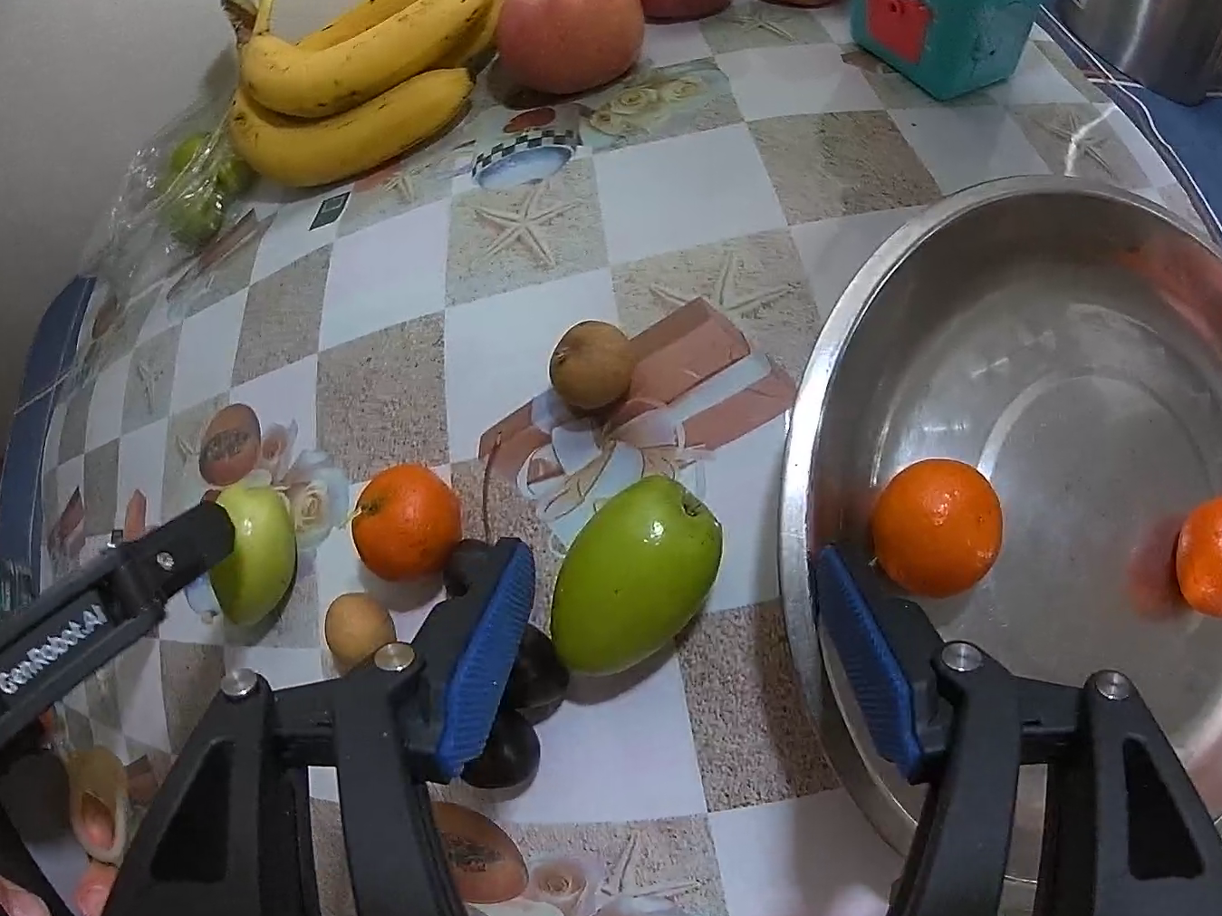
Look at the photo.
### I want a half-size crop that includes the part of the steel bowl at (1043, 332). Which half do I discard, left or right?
Left.

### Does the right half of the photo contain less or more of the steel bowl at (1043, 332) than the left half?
More.

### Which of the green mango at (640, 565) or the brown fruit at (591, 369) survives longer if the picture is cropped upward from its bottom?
The brown fruit.

